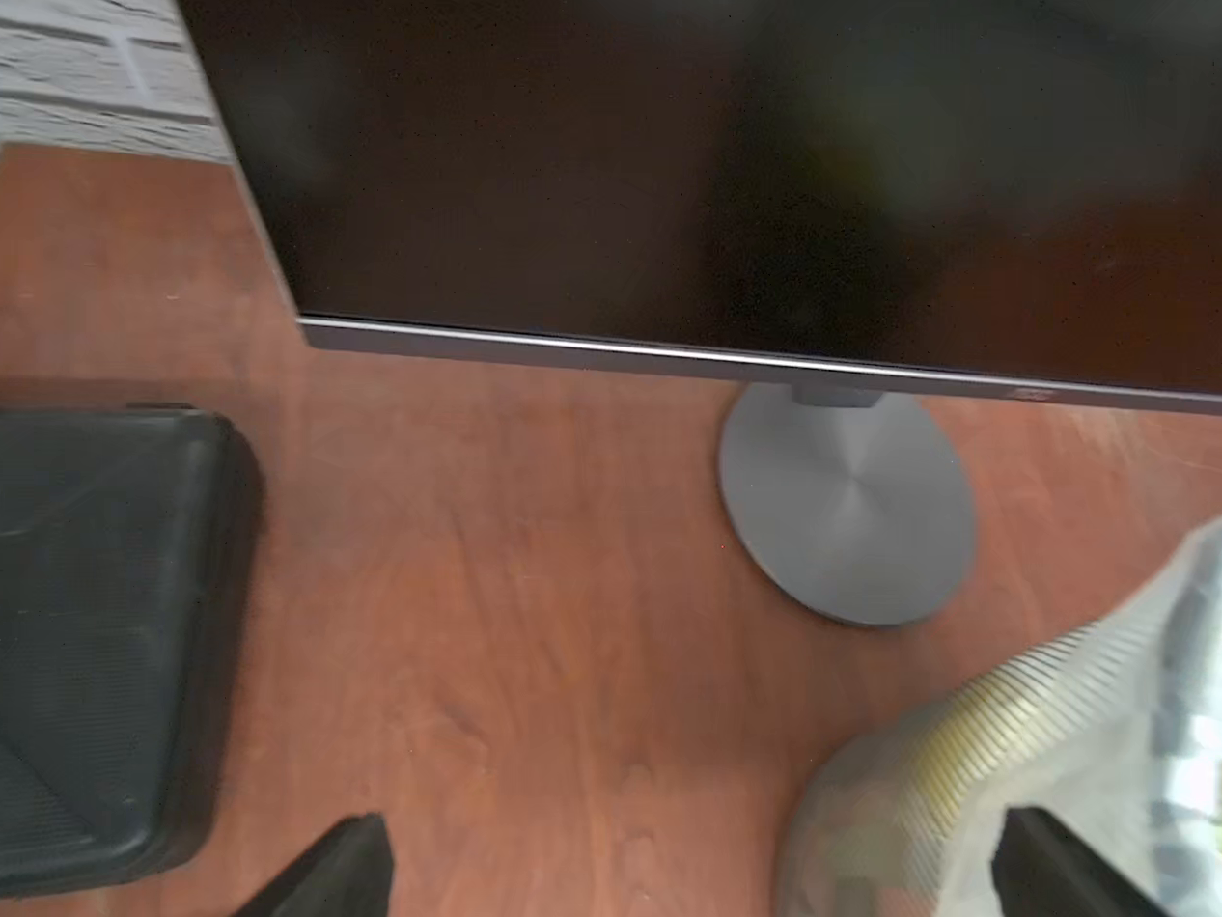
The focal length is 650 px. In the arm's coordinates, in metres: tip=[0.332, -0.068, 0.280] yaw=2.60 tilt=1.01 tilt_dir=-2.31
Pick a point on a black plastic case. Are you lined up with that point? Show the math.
Black plastic case: at (21, 554)
Where the gripper would land if lowered vertically: (541, 841)
Offset right in the picture ≈ -0.220 m
Offset up in the picture ≈ 0.094 m
Picture right, in the arm's axes = (cos(yaw), sin(yaw)) = (cos(2.60), sin(2.60)) = (-0.857, 0.516)
Picture up, in the arm's axes = (-sin(yaw), cos(yaw)) = (-0.516, -0.857)
Move = offset right × picture right + offset up × picture up = -0.220 × (-0.857, 0.516) + 0.094 × (-0.516, -0.857) = (0.140, -0.194) m
Goal = tip + move = (0.332, -0.068) + (0.140, -0.194) = (0.472, -0.262) m
Length of the move = √(0.140² + (-0.194)²) = 0.239 m
Lined up (within 0.02 m)? 0.239 ≥ 0.02, so no
